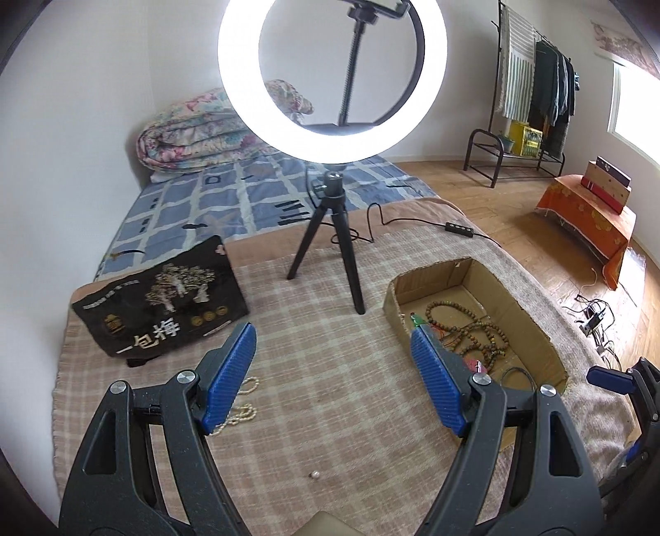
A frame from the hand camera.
> Range to the loose pearl at column 315, row 475? Measure in meters. Leave out the unit.
0.198
> Tell me how far it is between the loose pearl at column 315, row 475 and the spot at pixel column 533, row 325. Measure in meters. Leave out the unit.
0.337
> How distant is the spot at pixel column 486, row 251 from the spot at pixel column 434, row 256? Measure in meters. Leave out the unit.
0.137
> If you measured from the camera, would the spot at pixel column 486, row 251 or the spot at pixel column 511, row 120 be closer?
spot at pixel column 486, row 251
> Kindly provide the distance between the spot at pixel column 470, row 187 and the spot at pixel column 151, row 107. Measure in meters. Leave out the unit.
2.066
